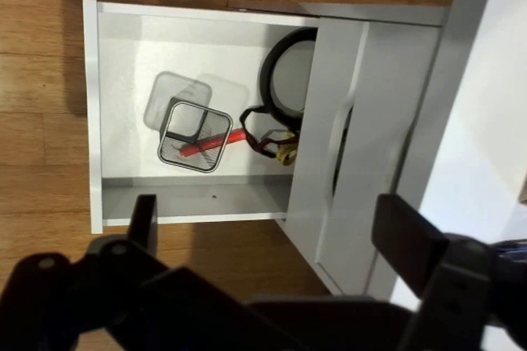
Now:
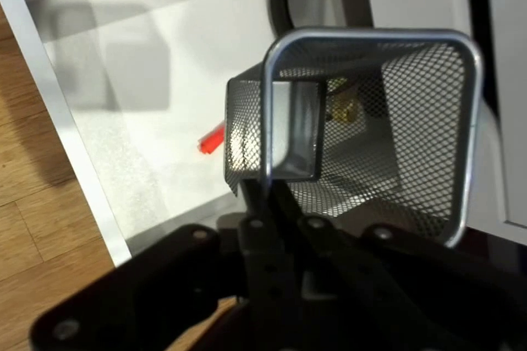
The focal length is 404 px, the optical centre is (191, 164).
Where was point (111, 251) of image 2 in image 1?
[91, 182]
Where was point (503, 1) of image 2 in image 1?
[350, 144]
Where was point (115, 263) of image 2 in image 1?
[90, 190]
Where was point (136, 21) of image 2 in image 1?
[167, 45]
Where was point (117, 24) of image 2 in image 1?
[154, 42]
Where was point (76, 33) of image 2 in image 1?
[124, 39]
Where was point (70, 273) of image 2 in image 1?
[60, 181]
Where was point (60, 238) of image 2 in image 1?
[64, 153]
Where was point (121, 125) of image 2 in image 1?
[131, 106]
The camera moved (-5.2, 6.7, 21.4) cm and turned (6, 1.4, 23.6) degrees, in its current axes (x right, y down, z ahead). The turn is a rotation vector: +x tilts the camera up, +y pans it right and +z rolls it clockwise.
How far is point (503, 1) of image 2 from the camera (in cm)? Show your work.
Same point in image 1: (350, 144)
Lens distortion: small
With the camera's turn undone = (350, 144) rotated by (-6, -1.4, -23.6) degrees = (325, 126)
Shift in x = 325 - 503 = -178 px
Pixels from centre = 325 - 191 = 134 px
Depth = (focal length · move right - pixels from centre · move ahead) / shift = (404 · (-5.2) - 134 · 21.4) / (-178) = (-2100.8 - 2867.6) / (-178) = -4968.4 / (-178) = 27.9 cm
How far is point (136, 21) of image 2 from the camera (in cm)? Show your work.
Same point in image 1: (167, 45)
Lens distortion: small
With the camera's turn undone = (167, 45) rotated by (-6, -1.4, -23.6) degrees = (122, 109)
Shift in y = 109 - 21 = 88 px
Pixels from centre = 109 - 164 = -55 px
Depth = (focal length · move down - pixels from centre · move ahead) / shift = (404 · 6.7 - (-55) · 21.4) / 88 = (2706.8 - (-1177)) / 88 = 3883.8 / 88 = 44.1 cm
